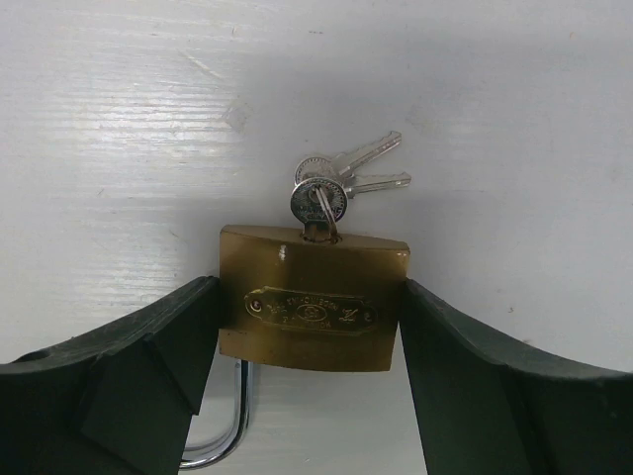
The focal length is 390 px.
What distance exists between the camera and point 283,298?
13.1 centimetres

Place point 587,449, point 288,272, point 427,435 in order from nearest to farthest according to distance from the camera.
point 587,449
point 427,435
point 288,272

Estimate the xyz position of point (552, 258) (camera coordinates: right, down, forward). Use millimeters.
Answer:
(100, 8, 166)

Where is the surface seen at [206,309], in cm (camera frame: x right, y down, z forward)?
(-3.9, 2.3, 13.1)

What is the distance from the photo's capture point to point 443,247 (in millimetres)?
159

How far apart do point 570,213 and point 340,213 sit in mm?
100

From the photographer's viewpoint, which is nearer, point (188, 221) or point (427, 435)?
point (427, 435)

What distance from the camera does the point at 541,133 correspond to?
0.492ft

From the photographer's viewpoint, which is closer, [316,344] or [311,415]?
[316,344]

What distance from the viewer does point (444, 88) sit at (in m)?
0.142

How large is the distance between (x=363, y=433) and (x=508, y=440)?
12.9 centimetres

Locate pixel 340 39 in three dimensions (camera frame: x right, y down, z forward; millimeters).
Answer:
(7, -70, 133)

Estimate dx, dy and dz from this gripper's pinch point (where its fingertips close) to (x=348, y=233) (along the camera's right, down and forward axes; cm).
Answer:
(1.5, -1.9, 0.3)

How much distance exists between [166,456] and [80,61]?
0.410 ft

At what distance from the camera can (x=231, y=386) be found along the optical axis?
0.165m

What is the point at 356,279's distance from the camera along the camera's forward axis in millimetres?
131

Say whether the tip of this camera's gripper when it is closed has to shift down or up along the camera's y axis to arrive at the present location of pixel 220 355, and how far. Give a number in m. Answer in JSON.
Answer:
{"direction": "down", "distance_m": 0.031}

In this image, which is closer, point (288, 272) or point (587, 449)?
point (587, 449)

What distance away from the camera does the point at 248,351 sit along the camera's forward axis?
13.8cm

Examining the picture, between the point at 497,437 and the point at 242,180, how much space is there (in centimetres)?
11.2

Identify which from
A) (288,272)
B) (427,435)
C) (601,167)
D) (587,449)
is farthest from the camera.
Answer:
(601,167)

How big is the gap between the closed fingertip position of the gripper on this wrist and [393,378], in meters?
0.063

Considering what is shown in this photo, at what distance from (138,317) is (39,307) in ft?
0.252

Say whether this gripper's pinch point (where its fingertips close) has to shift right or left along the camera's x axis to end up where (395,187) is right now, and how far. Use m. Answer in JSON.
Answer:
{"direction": "right", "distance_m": 0.033}

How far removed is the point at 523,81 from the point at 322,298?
4.34 inches

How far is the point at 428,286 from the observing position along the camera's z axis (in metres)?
0.162

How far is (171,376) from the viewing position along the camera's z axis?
0.339ft
